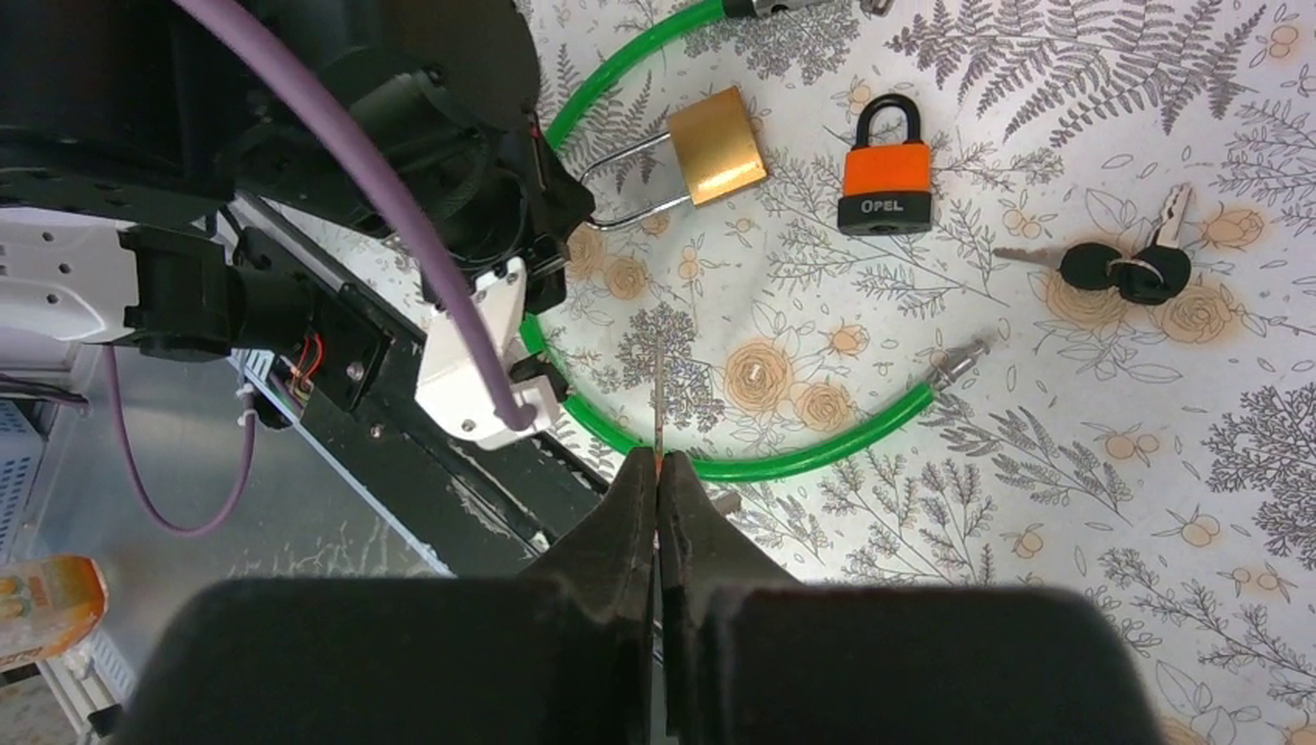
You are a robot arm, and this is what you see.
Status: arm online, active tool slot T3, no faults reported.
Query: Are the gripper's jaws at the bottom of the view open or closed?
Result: The gripper's jaws look closed, with their tips together.
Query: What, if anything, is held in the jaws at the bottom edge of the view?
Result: Nothing that can be seen
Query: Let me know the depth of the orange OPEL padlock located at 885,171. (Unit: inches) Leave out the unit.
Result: 13.2
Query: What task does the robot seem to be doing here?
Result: Handling locks and keys on a table
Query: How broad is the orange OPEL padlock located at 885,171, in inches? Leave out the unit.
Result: 1.7
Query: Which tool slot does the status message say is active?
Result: T3
